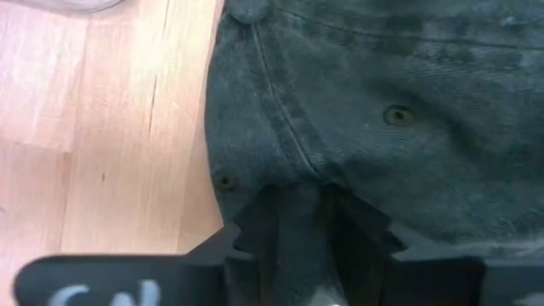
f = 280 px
[request] Estimate how far from the lens the point at (x=350, y=275) is. Answer in cm.
[reply] That's 7.9 centimeters.
[request] How much more distant than the point at (x=232, y=223) is the point at (x=147, y=48), in cm?
[reply] Depth difference is 2.8 centimeters.
[request] From where this photo was taken, how far away is the hat located at (x=382, y=110), in cm?
[reply] Approximately 9.5 centimeters.
[request] Depth of the point at (x=456, y=241) from the viewer, in cm?
[reply] It's about 9.4 centimeters away.
[request] Can you measure the hat located at (x=382, y=110) to the point at (x=24, y=91), in cm?
[reply] Straight line: 12.8 centimeters.
[request] Please report the distance between the lens and the point at (x=63, y=141). Answer in cm.
[reply] About 10.1 centimeters from the camera.
[request] How far away from the viewer does the point at (x=350, y=155) sit, in cm?
[reply] I'd estimate 9.4 centimeters.
[request] please estimate depth for the point at (x=24, y=91)
Answer in cm.
[reply] Looks like 9.9 centimeters.
